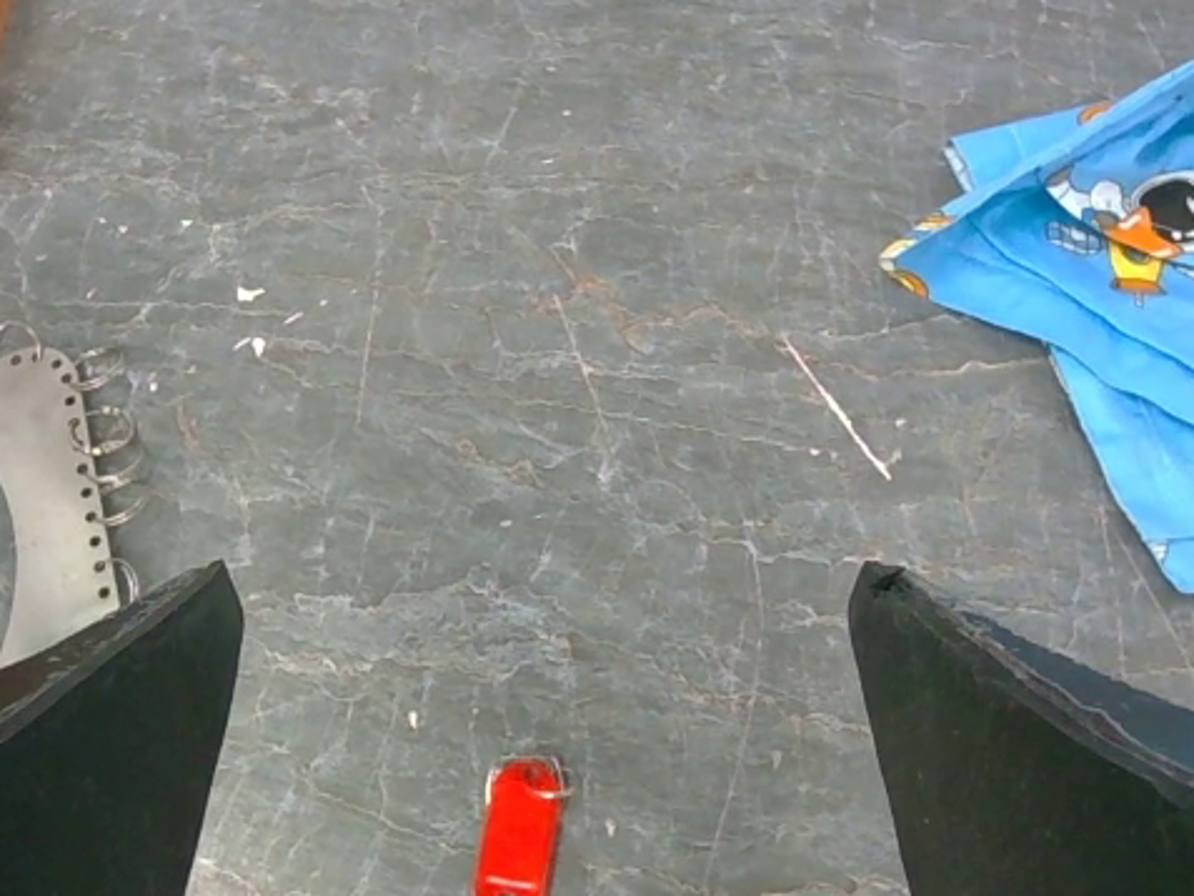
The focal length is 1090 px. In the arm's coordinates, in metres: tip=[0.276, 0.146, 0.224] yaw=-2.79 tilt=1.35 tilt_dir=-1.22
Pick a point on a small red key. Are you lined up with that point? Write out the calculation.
Small red key: at (526, 787)
Where the gripper would land if it went straight down: (568, 820)
Error right in the picture ≈ -0.013 m
Error up in the picture ≈ 0.010 m
Picture right, in the arm's axes = (cos(yaw), sin(yaw)) = (cos(-2.79), sin(-2.79)) = (-0.939, -0.344)
Picture up, in the arm's axes = (-sin(yaw), cos(yaw)) = (0.344, -0.939)
Move = error right × picture right + error up × picture up = -0.013 × (-0.939, -0.344) + 0.010 × (0.344, -0.939) = (0.016, -0.005) m
Target = tip + move = (0.276, 0.146) + (0.016, -0.005) = (0.292, 0.141) m
Length of the move = √(0.016² + (-0.005)²) = 0.017 m
Lined up (within 0.02 m)? 0.017 < 0.02, so yes
